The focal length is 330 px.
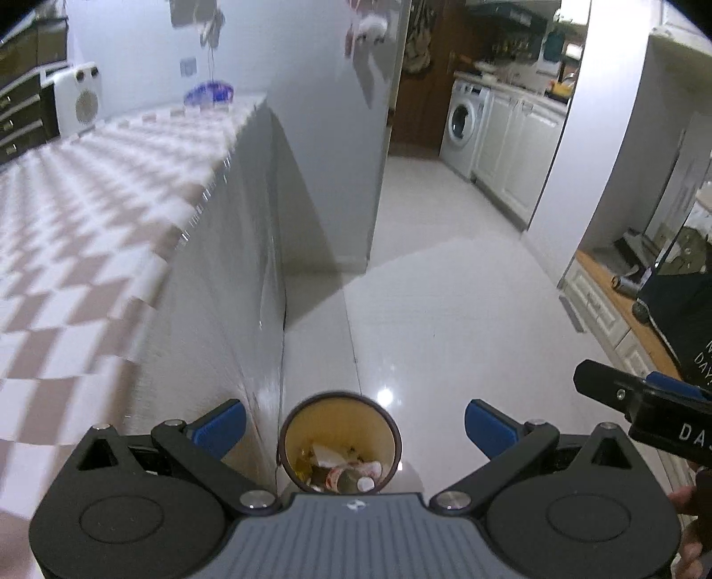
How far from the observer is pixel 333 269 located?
55.99 inches

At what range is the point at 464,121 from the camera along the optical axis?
2.271 metres

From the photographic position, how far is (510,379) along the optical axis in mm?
1121

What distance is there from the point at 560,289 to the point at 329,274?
4.051 feet

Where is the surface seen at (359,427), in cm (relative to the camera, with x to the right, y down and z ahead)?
(1.1, 24.6, 77.7)

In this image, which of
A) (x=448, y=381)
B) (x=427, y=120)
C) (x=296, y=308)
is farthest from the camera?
(x=427, y=120)

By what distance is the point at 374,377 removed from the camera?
1.078 metres

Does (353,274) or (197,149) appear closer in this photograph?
(197,149)

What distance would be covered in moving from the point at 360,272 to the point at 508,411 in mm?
842

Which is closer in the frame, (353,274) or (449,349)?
(449,349)

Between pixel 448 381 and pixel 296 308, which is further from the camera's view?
pixel 296 308

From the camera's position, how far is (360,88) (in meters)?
0.883

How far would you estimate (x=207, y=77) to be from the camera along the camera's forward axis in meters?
0.762

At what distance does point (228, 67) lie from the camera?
754mm

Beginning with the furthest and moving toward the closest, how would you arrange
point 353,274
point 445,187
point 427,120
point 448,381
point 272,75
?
1. point 427,120
2. point 445,187
3. point 353,274
4. point 448,381
5. point 272,75

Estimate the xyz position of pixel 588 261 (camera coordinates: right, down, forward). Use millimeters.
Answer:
(1166, -320, 1345)

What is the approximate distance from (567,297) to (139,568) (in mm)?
1882

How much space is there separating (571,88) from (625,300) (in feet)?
4.009

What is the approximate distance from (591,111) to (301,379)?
1823mm

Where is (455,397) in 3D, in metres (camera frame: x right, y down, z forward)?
(0.332, 0.238, 1.055)

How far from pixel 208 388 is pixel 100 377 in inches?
5.77

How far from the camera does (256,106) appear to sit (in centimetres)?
62.1

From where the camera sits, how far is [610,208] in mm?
1202
